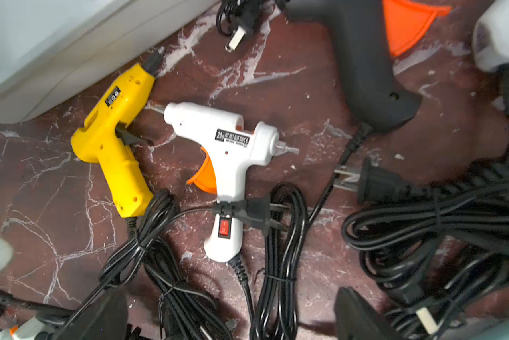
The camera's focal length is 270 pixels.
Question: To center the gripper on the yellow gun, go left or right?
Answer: Left, I think.

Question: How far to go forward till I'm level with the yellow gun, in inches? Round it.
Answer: It's 7 inches.

